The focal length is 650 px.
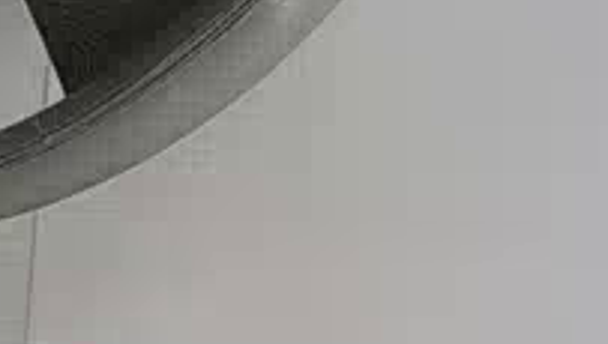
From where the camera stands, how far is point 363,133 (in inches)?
16.20

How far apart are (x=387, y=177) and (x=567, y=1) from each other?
149 millimetres

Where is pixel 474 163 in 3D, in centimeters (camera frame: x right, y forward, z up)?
(9.9, 41.1, 0.5)

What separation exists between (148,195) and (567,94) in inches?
10.17

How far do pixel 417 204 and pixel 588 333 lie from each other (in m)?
0.119

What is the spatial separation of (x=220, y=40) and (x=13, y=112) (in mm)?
351

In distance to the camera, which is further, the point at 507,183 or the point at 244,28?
the point at 507,183

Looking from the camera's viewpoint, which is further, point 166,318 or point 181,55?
point 166,318

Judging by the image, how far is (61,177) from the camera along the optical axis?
0.353 feet

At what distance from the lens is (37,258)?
394 millimetres

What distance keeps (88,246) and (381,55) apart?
0.219m

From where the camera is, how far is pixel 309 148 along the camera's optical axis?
0.409m

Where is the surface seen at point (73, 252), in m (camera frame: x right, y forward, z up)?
(-0.148, 0.396, -0.052)

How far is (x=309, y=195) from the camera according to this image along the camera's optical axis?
1.331 feet

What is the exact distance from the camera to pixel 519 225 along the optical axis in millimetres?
407

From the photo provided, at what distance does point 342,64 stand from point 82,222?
19.2 cm

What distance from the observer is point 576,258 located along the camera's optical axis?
40.6 centimetres

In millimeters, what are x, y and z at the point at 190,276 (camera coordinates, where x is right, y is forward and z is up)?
(-71, 397, -66)

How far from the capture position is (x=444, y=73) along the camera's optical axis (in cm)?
41.7

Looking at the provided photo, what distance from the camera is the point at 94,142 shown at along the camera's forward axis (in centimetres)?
10.5

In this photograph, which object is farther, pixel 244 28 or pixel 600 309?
pixel 600 309
